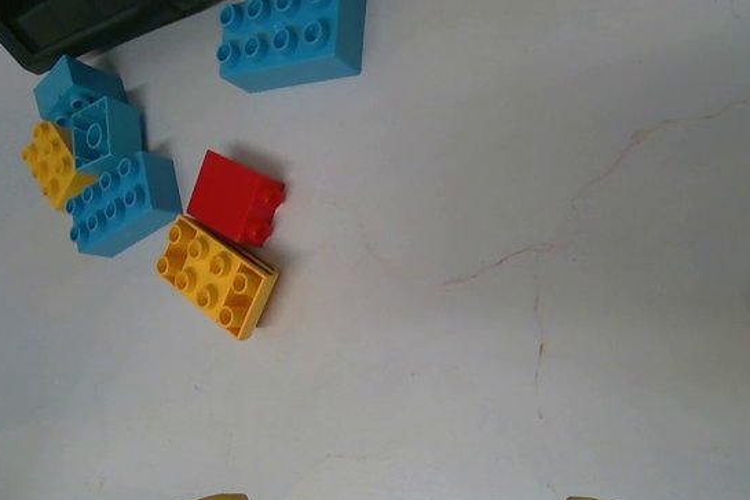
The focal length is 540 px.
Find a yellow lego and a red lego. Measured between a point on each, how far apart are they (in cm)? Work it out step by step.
Yellow lego: pixel (229, 284), depth ≈ 23.5 cm
Red lego: pixel (234, 201), depth ≈ 23.9 cm
Gap across the image ≈ 3.7 cm
Depth gap = 23.9 - 23.5 = 0.4 cm
Distance = sqrt(gap across the image^2 + depth gap^2) = sqrt(3.7^2 + 0.4^2) = 3.7 cm
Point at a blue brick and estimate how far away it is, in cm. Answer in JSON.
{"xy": [281, 43], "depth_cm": 22.1}
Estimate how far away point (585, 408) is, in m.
0.181
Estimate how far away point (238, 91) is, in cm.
25.9
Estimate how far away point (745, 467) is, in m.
0.158
